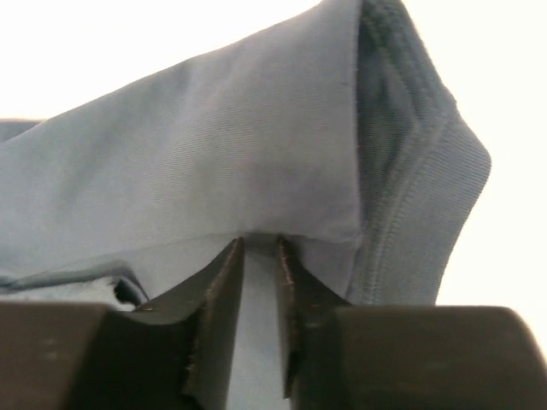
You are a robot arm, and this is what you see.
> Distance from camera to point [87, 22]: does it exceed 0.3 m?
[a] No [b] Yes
a
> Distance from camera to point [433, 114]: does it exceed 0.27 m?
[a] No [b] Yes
a
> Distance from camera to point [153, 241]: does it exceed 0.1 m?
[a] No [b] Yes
b
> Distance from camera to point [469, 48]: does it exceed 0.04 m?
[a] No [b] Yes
b
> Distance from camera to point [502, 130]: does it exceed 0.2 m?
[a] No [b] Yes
a
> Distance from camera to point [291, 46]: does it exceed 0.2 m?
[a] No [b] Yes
a
